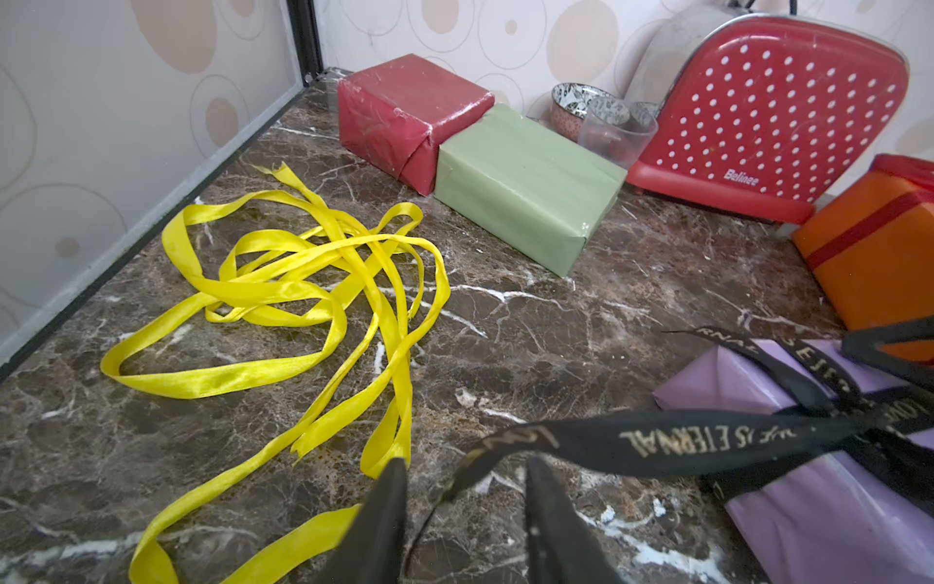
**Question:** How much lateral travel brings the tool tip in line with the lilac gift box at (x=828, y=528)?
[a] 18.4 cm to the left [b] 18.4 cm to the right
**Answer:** [b]

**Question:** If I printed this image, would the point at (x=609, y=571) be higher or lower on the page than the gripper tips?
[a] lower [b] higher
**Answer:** [a]

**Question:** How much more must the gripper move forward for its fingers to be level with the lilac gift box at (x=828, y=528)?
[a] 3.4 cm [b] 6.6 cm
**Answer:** [a]

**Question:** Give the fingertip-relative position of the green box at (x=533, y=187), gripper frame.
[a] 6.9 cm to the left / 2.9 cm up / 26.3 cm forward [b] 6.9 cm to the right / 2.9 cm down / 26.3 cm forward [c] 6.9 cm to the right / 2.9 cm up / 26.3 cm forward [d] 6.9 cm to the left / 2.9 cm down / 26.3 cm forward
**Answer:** [c]

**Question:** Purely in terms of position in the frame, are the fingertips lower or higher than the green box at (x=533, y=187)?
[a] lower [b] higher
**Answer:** [a]

